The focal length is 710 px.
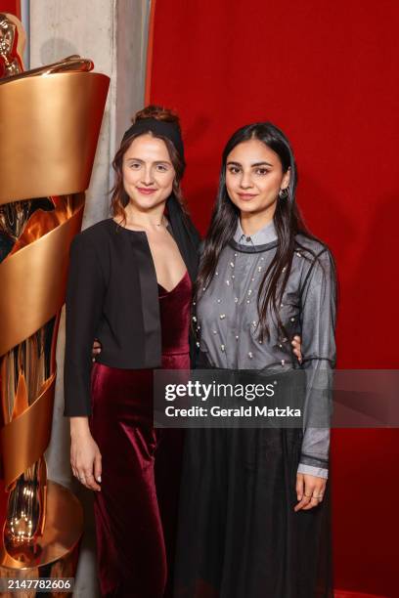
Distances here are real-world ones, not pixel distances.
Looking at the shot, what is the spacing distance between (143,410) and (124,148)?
61 centimetres

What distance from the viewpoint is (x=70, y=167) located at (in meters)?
1.54

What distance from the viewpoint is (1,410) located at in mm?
1675

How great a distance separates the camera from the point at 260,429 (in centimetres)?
156

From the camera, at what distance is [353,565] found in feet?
7.93

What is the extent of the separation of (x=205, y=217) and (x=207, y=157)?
0.64 ft

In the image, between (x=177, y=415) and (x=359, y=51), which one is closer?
(x=177, y=415)

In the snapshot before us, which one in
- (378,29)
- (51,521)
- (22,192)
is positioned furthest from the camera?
(378,29)

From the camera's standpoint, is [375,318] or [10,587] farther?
[375,318]

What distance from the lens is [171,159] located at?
161 centimetres

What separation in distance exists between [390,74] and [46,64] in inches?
39.9

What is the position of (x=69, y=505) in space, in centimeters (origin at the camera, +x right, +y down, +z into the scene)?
(-34, 54, 185)

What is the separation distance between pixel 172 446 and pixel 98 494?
209 mm

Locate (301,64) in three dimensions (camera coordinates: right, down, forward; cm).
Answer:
(31, -72, 218)

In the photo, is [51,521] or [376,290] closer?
[51,521]

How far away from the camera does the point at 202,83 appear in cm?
224

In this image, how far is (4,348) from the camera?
1.60m

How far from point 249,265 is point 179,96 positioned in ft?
2.98

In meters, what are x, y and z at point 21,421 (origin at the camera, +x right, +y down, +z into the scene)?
(-0.41, 0.29, 1.65)

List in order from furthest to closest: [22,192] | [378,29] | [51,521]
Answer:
[378,29] → [51,521] → [22,192]

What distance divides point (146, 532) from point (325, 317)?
0.68 meters

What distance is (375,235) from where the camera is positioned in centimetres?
222

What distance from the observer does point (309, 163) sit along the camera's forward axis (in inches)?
87.4
